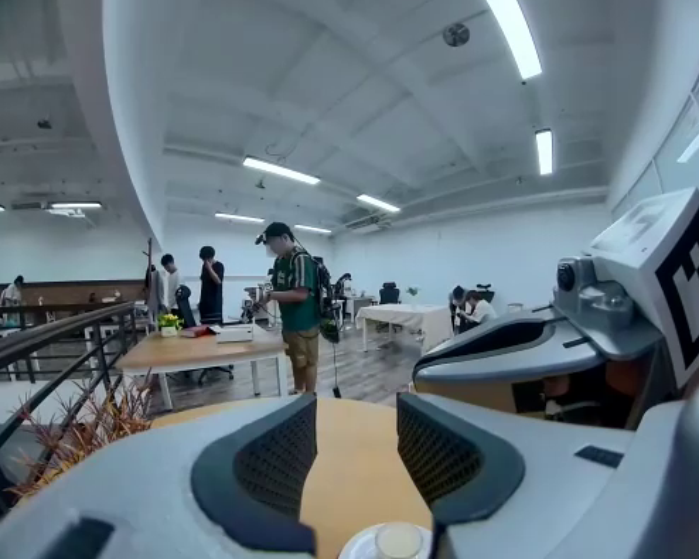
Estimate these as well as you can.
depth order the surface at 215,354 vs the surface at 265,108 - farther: The surface at 265,108.
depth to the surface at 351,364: 2.94 m.
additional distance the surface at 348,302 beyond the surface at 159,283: 4.35 m.
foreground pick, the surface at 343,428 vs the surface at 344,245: The surface at 343,428.
